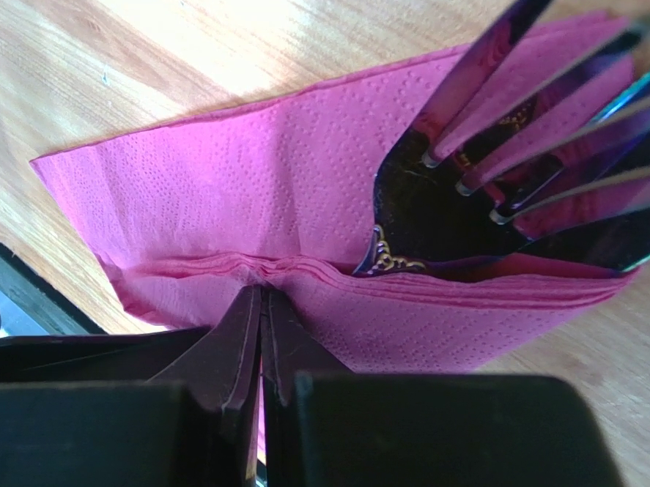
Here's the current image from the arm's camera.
Is point (355, 111) or is the napkin at pixel (240, 201) the farther one from the camera? Return JSON.
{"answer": "napkin at pixel (240, 201)"}
What depth does the camera see point (421, 366) at (cm)? Return JSON.
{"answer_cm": 11.5}
Estimate depth: point (418, 195). Use cm. Return JSON.
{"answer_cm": 9.0}
What's the depth of point (267, 272) in this frame (cm)? Return JSON.
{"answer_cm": 13.3}
Which of point (264, 280) or point (178, 334) is the shorter distance from the camera? Return JSON.
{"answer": "point (264, 280)"}
